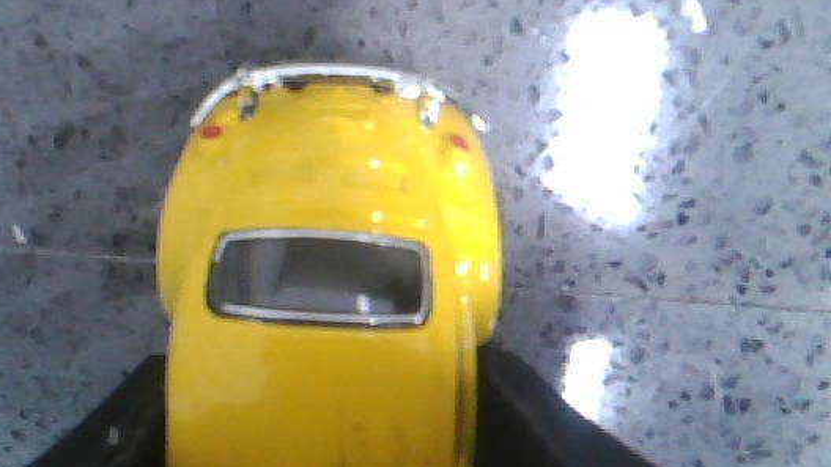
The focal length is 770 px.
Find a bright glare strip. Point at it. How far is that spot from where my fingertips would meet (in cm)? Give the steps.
Where the fingertips would meet: at (325, 450), depth ~ 11.6 cm
Bright glare strip: at (608, 79), depth ~ 11.0 cm
Forward = object depth - fingertip depth = 11.0 - 11.6 = -0.6 cm
Right of the fingertips ~ 4.0 cm
Down from the fingertips ~ -5.4 cm
Distance = sqrt(forward**2 + right**2 + down**2) = sqrt((-0.6)**2 + 4.0**2 + (-5.4)**2) = 6.7 cm
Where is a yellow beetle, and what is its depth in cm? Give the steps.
Position in the image: (332, 244)
Opposite edges: (169, 350), (474, 350)
Apparent size = 474 - 169 = 305 px
Real size ~ 3.6 cm
Depth = focal length * real size / apparent size = 770 * 3.6 / 305 = 9.1 cm
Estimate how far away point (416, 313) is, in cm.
8.8
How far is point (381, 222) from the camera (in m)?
0.090
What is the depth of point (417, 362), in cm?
8.7
